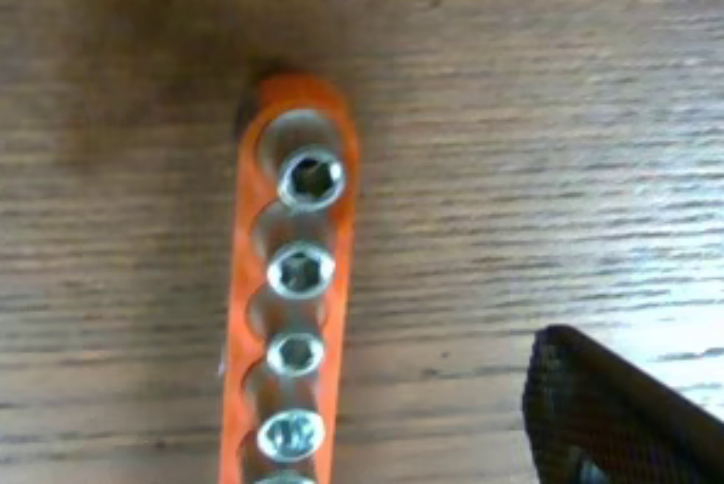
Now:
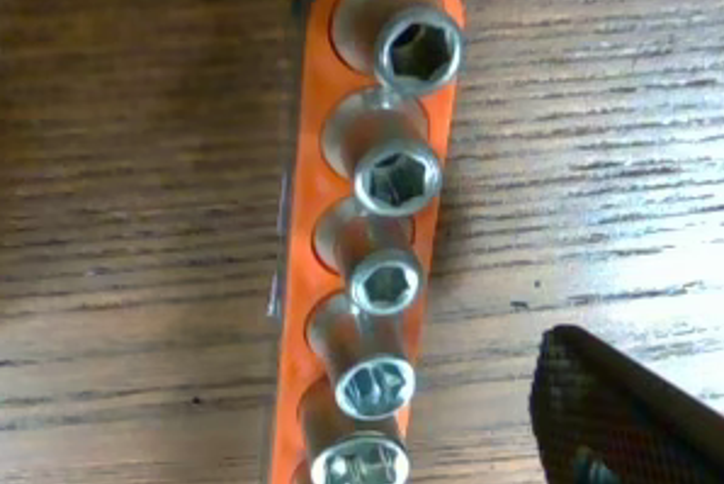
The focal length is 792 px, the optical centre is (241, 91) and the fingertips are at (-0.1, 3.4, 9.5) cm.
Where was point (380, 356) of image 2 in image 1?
[295, 409]
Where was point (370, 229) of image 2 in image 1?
[285, 308]
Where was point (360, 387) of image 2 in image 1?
[281, 435]
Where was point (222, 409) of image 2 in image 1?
[183, 452]
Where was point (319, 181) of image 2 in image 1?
[250, 268]
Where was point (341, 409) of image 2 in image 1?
[263, 451]
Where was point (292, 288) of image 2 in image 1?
[231, 352]
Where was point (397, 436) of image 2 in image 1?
[314, 477]
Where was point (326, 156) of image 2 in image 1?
[255, 249]
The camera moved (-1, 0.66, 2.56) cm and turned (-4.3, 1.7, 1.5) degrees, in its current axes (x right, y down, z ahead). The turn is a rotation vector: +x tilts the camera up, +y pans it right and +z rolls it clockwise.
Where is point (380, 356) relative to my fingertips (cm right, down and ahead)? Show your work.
Same point in image 1: (295, 409)
Lens distortion: small
With the camera's turn undone = (295, 409) rotated by (4.3, -1.7, -1.5) degrees = (278, 340)
Shift in x = 278 - 380 = -102 px
Pixels from centre = 278 - 241 = 37 px
Depth = (focal length * move right - pixels from centre * move ahead) / shift = (792 * (-1) - 37 * 2.56) / (-102) = (-792 - 94.72) / (-102) = -886.72 / (-102) = 8.7 cm
Right of the camera = (x - centre x) * depth / focal length = (380 - 241) * 8.7 / 792 = 1.5 cm
Down from the camera = (y - centre y) * depth / focal length = (356 - 91) * 8.7 / 792 = 2.9 cm
From the fingertips = (right, down, depth) - fingertips = (1.5, 2.9, 8.7) - (-0.1, 3.4, 9.5) = (1.6, -0.5, -0.8) cm
Would closing now pinch that exact spot? yes
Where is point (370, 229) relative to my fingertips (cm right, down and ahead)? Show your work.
Same point in image 1: (285, 308)
Lens distortion: small
With the camera's turn undone = (285, 308) rotated by (4.3, -1.7, -1.5) degrees = (266, 244)
Shift in x = 266 - 370 = -104 px
Pixels from centre = 266 - 241 = 25 px
Depth = (focal length * move right - pixels from centre * move ahead) / shift = (792 * (-1) - 25 * 2.56) / (-104) = (-792 - 64) / (-104) = -856 / (-104) = 8.2 cm
Right of the camera = (x - centre x) * depth / focal length = (370 - 241) * 8.2 / 792 = 1.3 cm
Down from the camera = (y - centre y) * depth / focal length = (229 - 91) * 8.2 / 792 = 1.4 cm
From the fingertips = (right, down, depth) - fingertips = (1.3, 1.4, 8.2) - (-0.1, 3.4, 9.5) = (1.4, -2.0, -1.3) cm
Would closing now pinch that exact spot? no
